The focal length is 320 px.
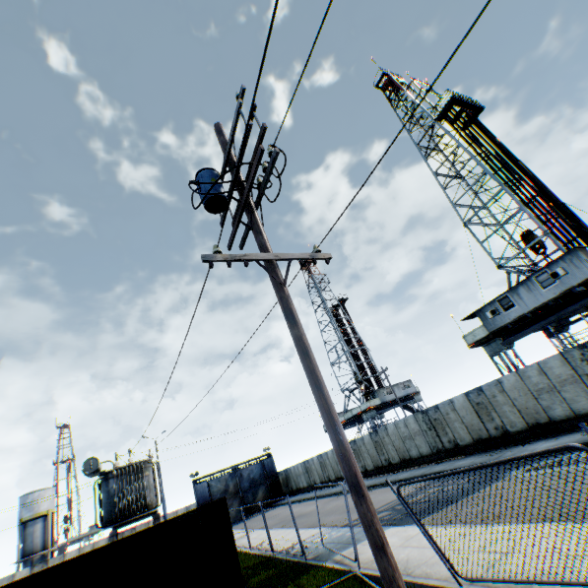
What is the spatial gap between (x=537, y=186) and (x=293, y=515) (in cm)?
2957

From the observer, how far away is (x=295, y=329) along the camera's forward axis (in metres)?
4.61

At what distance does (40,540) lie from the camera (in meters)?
41.6

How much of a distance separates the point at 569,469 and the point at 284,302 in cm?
1290

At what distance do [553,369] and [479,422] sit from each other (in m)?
5.60

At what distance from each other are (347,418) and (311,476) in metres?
9.91

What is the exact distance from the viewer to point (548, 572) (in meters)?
4.95

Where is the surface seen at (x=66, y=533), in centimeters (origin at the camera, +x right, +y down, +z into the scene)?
(-5723, 6028, 7798)

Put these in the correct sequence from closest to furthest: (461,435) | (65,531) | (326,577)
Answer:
(326,577), (461,435), (65,531)

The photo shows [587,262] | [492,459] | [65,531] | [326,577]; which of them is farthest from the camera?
[65,531]

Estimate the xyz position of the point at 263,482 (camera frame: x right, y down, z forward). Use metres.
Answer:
(-4.16, 25.75, 42.55)

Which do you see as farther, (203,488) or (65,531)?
(65,531)

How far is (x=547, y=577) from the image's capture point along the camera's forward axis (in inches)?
196

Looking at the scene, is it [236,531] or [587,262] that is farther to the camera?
[236,531]

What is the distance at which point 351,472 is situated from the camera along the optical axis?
12.2 feet

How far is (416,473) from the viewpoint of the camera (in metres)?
21.0

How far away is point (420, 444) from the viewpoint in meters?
23.3

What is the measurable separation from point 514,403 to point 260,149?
19.8m

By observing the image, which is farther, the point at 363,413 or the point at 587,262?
the point at 363,413

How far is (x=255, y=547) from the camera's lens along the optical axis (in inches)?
654

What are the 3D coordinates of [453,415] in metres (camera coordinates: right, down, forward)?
(10.61, 8.06, 20.78)

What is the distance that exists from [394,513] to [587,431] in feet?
41.7

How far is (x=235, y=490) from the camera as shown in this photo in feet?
134
